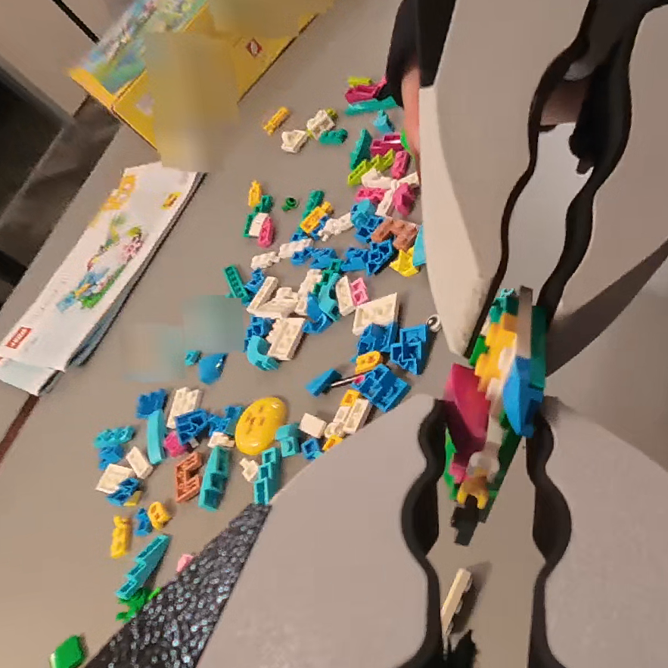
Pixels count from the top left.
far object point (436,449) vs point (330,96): Point (330,96)
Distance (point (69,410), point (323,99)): 28cm
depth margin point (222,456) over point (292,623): 25cm
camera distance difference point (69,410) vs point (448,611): 28cm
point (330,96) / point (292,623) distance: 46cm
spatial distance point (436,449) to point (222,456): 22cm
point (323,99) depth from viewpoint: 49cm
